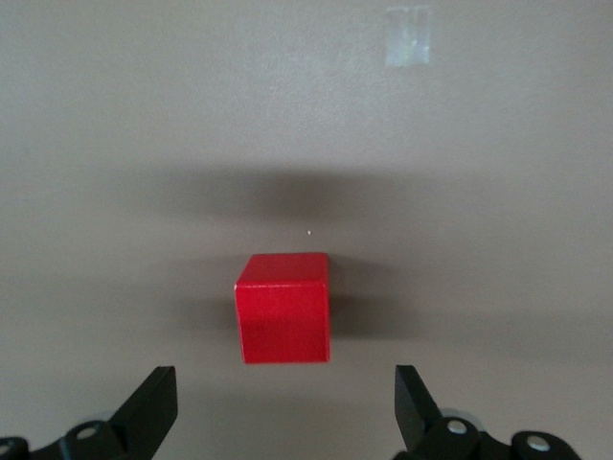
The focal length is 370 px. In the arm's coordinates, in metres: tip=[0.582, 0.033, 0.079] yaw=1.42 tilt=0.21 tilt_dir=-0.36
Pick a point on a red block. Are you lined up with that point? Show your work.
Red block: at (282, 287)
Where the gripper would land: (293, 328)
Gap right in the image ≈ -0.006 m
Gap up in the image ≈ 0.023 m
Image right, in the arm's axes = (cos(yaw), sin(yaw)) = (cos(1.42), sin(1.42)) = (0.150, 0.989)
Image up, in the arm's axes = (-sin(yaw), cos(yaw)) = (-0.989, 0.150)
Move = gap right × image right + gap up × image up = -0.006 × (0.150, 0.989) + 0.023 × (-0.989, 0.150) = (-0.024, -0.002) m
New position = tip + move = (0.582, 0.033) + (-0.024, -0.002) = (0.558, 0.031) m
Distance to move = √((-0.024)² + (-0.002)²) = 0.024 m
Lined up (within 0.02 m)? 0.024 ≥ 0.02, so no
